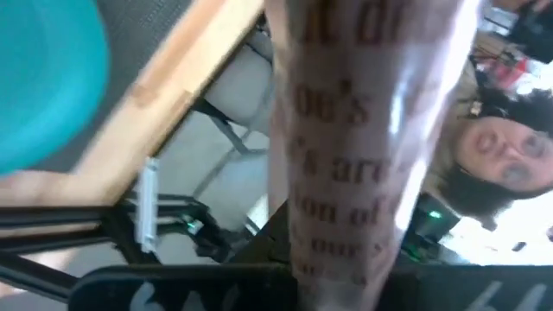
> From the camera's point of view, which is nearer: the spot at [100, 63] or the spot at [11, 191]?
the spot at [100, 63]
